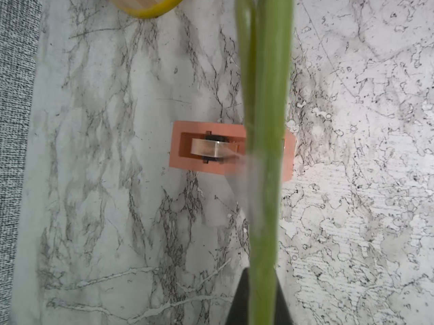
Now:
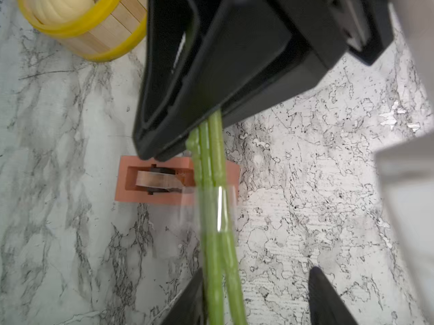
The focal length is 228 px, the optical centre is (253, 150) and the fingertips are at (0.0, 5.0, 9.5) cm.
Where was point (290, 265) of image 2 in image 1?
[348, 247]
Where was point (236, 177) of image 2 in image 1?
[291, 149]
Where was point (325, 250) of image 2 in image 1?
[390, 236]
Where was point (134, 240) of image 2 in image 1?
[184, 205]
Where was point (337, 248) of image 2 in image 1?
[406, 236]
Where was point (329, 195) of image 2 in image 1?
[401, 176]
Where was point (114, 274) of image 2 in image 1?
[165, 236]
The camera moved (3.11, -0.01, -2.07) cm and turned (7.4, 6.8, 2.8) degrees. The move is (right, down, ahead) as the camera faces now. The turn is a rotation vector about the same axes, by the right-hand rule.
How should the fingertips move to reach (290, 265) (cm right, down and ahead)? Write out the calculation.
In image 1: (348, 247)
Lens distortion: small
Without the rotation = (348, 247) rotated by (-7.4, -6.8, -2.8) degrees = (328, 274)
Shift in x = 328 - 290 = 38 px
Pixels from centre = 328 - 253 = 75 px
Depth = (focal length × move right - pixels from centre × move ahead) / shift = (228 × 3.11 - 75 × (-2.07)) / 38 = (709.08 - (-155.25)) / 38 = 864.33 / 38 = 22.7 cm
Right of the camera ≈ 3.7 cm
Down from the camera ≈ 10.7 cm
From the fingertips = (right, down, depth) - fingertips = (3.7, 10.7, 22.7) - (0.0, 5.0, 9.5) = (3.7, 5.7, 13.2) cm
Between the fingers? no
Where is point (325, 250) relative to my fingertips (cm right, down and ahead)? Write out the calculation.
In image 1: (390, 236)
Lens distortion: small
Without the rotation = (390, 236) rotated by (-7.4, -6.8, -2.8) degrees = (366, 258)
Shift in x = 366 - 325 = 41 px
Pixels from centre = 366 - 253 = 113 px
Depth = (focal length × move right - pixels from centre × move ahead) / shift = (228 × 3.11 - 113 × (-2.07)) / 41 = (709.08 - (-233.91)) / 41 = 942.99 / 41 = 23.0 cm
Right of the camera ≈ 7.2 cm
Down from the camera ≈ 9.5 cm
From the fingertips = (right, down, depth) - fingertips = (7.2, 9.5, 23.0) - (0.0, 5.0, 9.5) = (7.2, 4.5, 13.5) cm
Between the fingers? no
